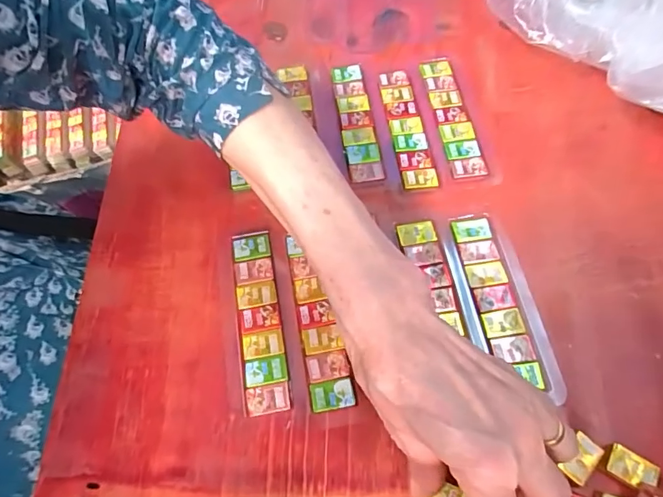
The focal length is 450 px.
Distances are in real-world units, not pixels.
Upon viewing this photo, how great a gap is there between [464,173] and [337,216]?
156mm

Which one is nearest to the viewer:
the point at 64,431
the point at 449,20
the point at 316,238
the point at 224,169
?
the point at 316,238

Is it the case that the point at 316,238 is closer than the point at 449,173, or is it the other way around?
the point at 316,238

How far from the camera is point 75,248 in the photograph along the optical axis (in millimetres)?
357

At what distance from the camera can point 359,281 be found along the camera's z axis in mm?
209

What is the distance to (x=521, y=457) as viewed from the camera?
190 mm

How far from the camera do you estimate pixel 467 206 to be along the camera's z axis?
0.322m

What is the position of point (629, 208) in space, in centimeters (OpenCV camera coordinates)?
(21.5, -2.9, 32.5)

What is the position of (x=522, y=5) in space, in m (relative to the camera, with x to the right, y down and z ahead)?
(0.159, -0.203, 0.374)

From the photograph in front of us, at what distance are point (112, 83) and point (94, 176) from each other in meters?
0.229

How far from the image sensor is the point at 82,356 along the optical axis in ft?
0.947

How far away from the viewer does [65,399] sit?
0.907 ft

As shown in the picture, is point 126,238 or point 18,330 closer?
point 18,330

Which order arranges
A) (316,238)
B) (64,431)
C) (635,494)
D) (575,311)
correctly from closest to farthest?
1. (316,238)
2. (635,494)
3. (64,431)
4. (575,311)

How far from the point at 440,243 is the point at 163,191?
0.212m

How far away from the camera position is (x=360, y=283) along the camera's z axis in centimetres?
20.9

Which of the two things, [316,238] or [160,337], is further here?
[160,337]

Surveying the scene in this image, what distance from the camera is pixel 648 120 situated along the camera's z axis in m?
0.362

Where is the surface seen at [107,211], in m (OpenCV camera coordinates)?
(-0.174, -0.029, 0.343)

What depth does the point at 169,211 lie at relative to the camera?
333mm

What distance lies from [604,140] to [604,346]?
0.167 m

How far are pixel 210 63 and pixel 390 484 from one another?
0.253m

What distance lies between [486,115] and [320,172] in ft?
0.674
